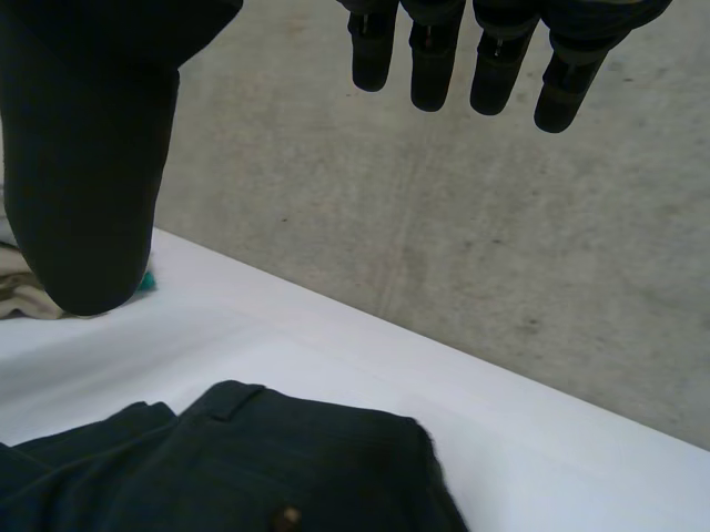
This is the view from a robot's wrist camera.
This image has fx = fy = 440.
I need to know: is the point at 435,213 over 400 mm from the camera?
Yep.
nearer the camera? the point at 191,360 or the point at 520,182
The point at 191,360.
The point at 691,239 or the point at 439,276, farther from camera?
The point at 439,276.
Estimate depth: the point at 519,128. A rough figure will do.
564 mm.
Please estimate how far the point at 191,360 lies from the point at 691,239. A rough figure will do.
572 mm.
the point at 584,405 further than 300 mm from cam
Yep.
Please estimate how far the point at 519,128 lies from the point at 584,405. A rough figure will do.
368 mm.
